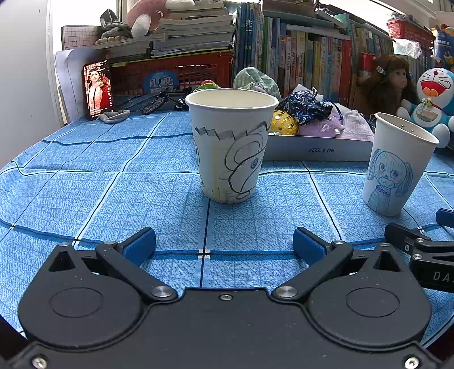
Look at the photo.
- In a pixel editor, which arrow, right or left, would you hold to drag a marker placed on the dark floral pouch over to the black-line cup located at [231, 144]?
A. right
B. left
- B
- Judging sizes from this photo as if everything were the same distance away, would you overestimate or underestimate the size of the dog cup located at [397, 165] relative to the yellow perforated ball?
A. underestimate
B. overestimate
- B
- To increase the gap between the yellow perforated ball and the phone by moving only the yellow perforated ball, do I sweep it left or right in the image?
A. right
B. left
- A
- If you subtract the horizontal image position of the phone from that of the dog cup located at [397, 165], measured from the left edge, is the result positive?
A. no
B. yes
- B
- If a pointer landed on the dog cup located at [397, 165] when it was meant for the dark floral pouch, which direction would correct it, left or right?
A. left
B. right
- A
